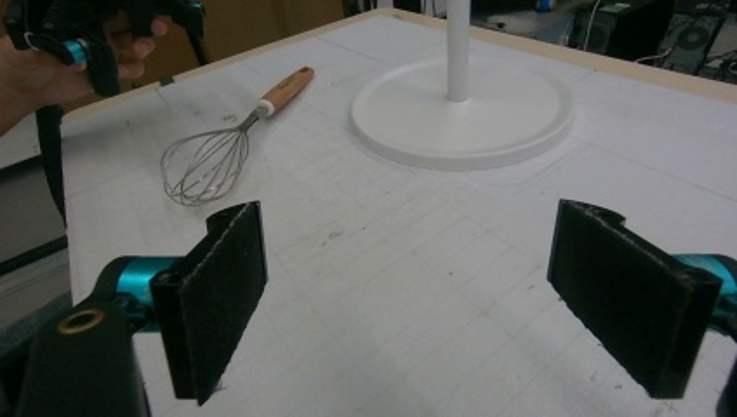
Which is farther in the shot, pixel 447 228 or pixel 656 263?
pixel 447 228

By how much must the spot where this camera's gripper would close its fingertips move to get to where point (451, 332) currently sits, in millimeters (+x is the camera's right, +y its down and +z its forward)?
(34, 58, 83)

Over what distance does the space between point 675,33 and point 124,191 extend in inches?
70.54

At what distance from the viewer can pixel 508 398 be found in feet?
0.55

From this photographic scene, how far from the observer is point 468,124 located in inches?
12.94

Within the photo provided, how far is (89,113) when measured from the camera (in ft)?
1.58

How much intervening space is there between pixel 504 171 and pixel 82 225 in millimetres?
340

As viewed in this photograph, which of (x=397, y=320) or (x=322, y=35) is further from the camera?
(x=322, y=35)

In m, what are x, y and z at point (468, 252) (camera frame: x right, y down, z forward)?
(0.062, 0.028, 0.234)

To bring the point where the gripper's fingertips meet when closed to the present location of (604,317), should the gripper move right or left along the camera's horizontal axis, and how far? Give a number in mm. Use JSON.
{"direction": "right", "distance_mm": 44}

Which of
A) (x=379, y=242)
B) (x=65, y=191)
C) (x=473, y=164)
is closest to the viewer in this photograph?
(x=379, y=242)

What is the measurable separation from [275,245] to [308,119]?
0.18 meters

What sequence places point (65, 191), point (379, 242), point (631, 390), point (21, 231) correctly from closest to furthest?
point (631, 390) → point (379, 242) → point (65, 191) → point (21, 231)

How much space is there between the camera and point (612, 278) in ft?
0.26

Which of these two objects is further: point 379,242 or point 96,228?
point 96,228

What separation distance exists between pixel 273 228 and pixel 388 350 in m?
0.13

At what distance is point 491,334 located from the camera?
0.19 meters

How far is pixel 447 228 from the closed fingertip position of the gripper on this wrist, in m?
0.15

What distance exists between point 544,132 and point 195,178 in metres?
0.30

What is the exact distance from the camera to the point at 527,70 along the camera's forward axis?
0.40 metres

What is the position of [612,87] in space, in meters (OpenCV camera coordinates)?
(0.240, -0.118, 0.368)

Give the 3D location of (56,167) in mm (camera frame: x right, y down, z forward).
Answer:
(-346, -45, 416)

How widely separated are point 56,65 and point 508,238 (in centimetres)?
42.1

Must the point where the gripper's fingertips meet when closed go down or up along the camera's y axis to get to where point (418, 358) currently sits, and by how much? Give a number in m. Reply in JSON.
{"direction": "down", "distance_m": 0.068}

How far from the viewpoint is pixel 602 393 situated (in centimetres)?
16.4

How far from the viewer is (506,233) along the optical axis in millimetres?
241

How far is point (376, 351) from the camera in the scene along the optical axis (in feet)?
0.63
